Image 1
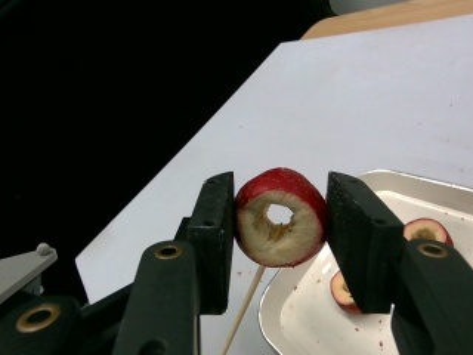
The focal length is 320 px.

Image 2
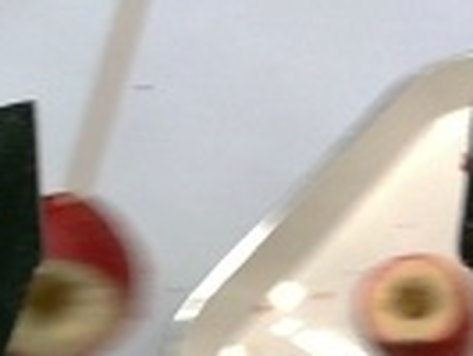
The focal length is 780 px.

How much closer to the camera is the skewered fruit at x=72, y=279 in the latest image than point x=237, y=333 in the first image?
8.2 cm.
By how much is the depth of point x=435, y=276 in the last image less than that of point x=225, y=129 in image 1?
29.2 cm.
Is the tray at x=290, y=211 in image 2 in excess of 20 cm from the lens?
Yes.
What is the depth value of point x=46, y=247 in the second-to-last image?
16.4 cm.
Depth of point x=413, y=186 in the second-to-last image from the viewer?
22.1 cm.
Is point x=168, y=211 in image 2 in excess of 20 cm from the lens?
Yes.
